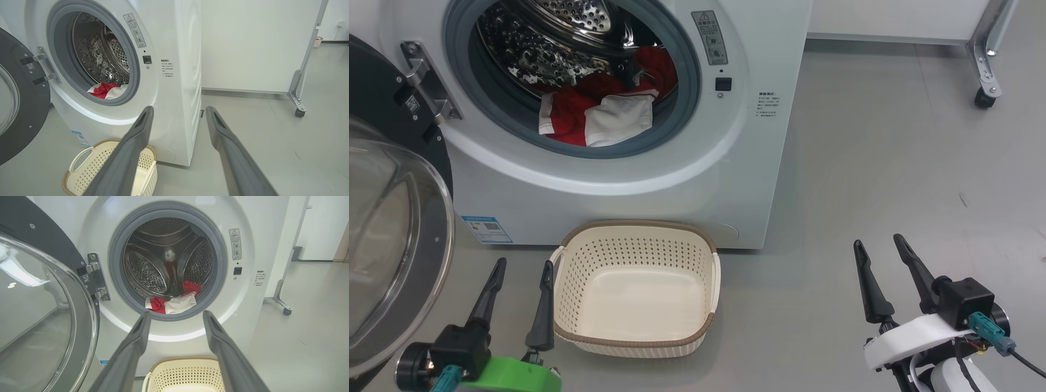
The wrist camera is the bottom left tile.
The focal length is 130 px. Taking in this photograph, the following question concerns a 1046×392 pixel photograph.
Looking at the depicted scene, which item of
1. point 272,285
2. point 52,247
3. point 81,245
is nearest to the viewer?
point 52,247

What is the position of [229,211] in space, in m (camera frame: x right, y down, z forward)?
(0.133, -0.217, 0.318)

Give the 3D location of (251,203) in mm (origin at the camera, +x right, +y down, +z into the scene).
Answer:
(178, -228, 302)

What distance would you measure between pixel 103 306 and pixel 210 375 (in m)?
0.477

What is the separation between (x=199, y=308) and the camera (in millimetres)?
451

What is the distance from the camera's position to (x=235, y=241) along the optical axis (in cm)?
35.2

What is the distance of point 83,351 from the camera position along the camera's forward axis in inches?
10.39

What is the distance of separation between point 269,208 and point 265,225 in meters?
0.038

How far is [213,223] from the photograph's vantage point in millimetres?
334

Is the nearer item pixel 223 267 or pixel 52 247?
pixel 52 247

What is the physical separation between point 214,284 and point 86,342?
1.179 ft

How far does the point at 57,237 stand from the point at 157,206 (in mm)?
220

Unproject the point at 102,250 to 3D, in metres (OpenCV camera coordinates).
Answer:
(-0.195, -0.133, 0.354)

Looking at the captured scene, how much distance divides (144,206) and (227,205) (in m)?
0.197

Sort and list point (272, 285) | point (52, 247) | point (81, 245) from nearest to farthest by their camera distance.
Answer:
point (52, 247) < point (81, 245) < point (272, 285)

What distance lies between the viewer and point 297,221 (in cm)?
84.4

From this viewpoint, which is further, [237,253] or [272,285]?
[272,285]

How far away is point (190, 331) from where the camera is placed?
1.590 feet

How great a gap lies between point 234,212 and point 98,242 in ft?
1.149

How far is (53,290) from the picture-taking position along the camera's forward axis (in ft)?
0.836

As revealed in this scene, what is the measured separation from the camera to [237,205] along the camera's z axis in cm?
30.8

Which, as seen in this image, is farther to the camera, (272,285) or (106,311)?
(272,285)

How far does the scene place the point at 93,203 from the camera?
30.0 centimetres
